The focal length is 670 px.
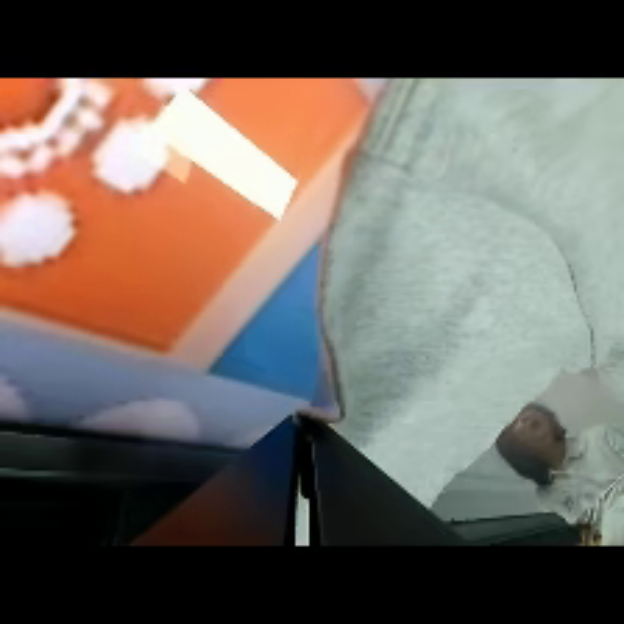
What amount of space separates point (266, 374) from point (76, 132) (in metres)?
0.10

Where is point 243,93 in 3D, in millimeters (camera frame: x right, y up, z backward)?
(-8, 40, -117)

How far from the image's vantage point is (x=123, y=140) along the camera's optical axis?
0.355 ft

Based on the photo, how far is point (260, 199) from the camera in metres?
0.14

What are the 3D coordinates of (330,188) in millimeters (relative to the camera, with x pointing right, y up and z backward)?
(8, 30, -147)

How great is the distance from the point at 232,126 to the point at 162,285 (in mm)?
36

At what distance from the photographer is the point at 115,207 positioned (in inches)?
4.58

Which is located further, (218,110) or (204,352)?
(204,352)

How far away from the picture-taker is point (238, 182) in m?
0.13

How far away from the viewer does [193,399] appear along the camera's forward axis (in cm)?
17.2

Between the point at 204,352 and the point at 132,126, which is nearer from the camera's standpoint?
the point at 132,126

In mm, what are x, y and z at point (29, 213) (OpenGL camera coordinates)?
(-42, 18, -108)

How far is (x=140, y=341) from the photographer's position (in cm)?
14.5

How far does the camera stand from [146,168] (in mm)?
115

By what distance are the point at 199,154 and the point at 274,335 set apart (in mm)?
65

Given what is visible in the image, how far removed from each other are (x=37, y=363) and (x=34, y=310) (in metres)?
0.01

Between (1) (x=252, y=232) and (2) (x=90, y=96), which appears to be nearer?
(2) (x=90, y=96)

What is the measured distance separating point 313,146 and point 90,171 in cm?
4.7

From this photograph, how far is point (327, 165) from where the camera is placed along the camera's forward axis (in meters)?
0.14

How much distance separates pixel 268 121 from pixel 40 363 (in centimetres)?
6.5

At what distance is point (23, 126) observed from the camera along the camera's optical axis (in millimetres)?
97
